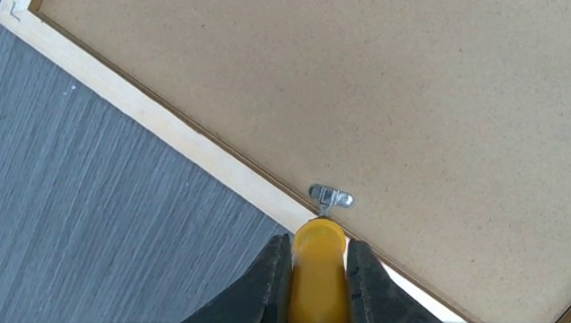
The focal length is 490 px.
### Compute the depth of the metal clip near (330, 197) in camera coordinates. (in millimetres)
About 241 mm.

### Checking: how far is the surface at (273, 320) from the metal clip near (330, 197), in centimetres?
Just about 15.8 cm.

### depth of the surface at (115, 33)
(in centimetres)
Looks like 25.8 cm.

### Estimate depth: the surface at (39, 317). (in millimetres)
Somewhere near 309 mm.

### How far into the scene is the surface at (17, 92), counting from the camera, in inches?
It's 11.4 in away.

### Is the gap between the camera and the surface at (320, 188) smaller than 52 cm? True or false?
True

